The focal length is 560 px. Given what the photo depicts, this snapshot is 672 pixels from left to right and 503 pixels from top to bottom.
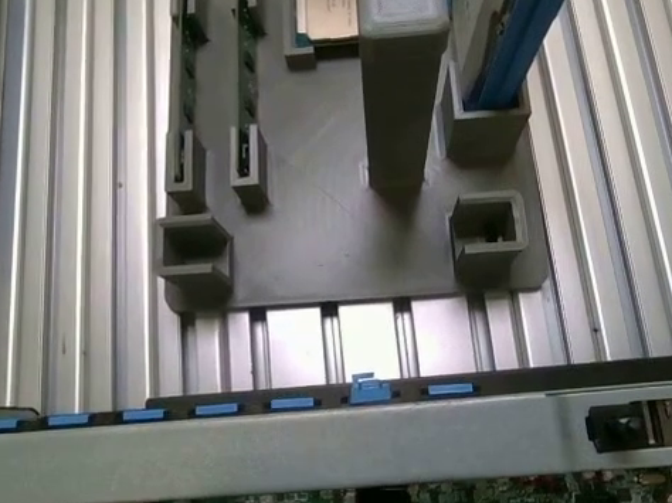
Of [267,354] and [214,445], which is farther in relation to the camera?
[267,354]

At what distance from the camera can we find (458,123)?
28.9cm

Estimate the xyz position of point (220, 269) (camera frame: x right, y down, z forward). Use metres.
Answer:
(-0.059, 0.010, 0.284)

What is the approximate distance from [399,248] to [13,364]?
225 millimetres

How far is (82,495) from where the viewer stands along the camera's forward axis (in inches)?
4.65

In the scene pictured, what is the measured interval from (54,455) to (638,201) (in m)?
0.31

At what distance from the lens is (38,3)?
38.3 centimetres

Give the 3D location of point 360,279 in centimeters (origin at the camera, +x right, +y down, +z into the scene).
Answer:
(1.3, 1.6, 30.3)

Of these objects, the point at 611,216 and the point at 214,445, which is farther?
the point at 611,216

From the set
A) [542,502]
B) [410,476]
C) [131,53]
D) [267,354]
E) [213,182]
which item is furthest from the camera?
[131,53]

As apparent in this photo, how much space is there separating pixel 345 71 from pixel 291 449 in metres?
0.27

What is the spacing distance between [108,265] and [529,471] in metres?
0.27

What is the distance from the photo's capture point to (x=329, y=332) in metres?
0.30

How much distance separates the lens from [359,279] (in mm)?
303

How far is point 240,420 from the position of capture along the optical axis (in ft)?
0.40

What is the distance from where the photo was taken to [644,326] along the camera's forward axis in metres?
0.29

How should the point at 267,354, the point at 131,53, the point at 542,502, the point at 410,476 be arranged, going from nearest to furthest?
the point at 410,476
the point at 542,502
the point at 267,354
the point at 131,53

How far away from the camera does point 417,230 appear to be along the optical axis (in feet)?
1.01

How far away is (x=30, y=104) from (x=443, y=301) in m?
0.28

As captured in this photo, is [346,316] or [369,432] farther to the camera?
[346,316]

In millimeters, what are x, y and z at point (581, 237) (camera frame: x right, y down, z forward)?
(135, -8, 305)

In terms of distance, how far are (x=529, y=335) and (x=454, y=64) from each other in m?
0.15

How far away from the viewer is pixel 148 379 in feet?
0.98
